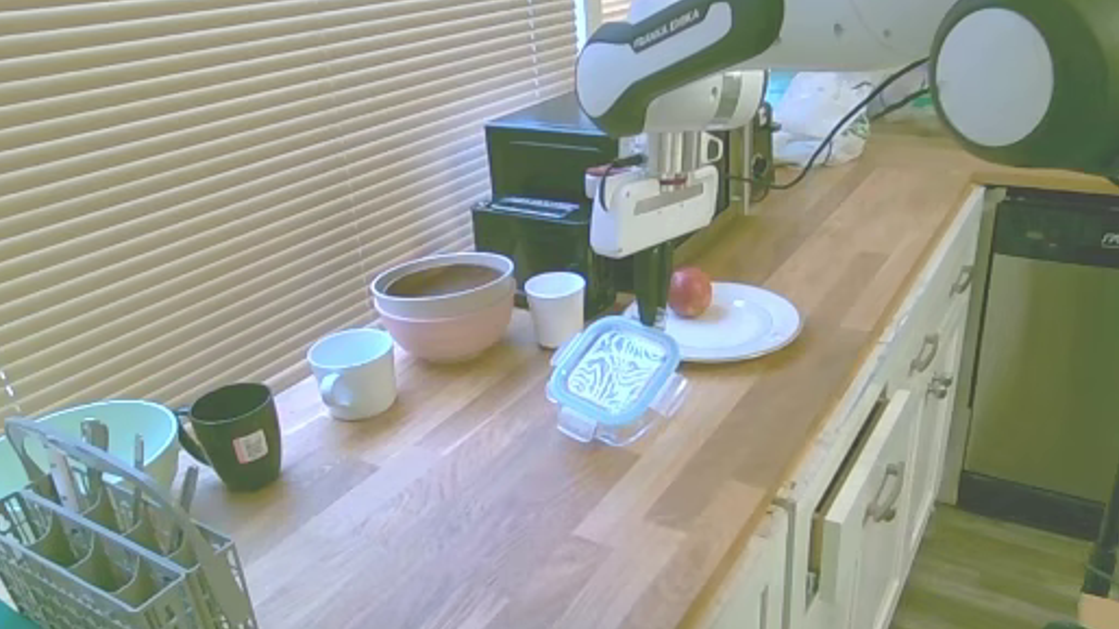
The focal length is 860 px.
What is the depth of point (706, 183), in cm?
97.6
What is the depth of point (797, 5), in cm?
58.9
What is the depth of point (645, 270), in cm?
95.2
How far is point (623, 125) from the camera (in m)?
0.755
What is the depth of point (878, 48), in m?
0.577
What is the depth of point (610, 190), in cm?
85.8
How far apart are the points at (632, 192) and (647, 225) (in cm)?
4.9
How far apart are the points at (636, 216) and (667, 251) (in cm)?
8.8
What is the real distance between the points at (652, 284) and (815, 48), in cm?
39.3
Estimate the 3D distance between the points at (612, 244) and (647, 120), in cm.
14.6
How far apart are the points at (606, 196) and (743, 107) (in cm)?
15.8
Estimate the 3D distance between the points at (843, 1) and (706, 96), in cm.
21.3
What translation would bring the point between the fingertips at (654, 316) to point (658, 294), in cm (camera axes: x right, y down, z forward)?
0.3, -2.4, -2.3
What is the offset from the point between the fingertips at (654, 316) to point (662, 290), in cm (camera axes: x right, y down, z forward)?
0.9, -2.9, -1.8
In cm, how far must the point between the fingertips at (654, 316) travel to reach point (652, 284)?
4.7
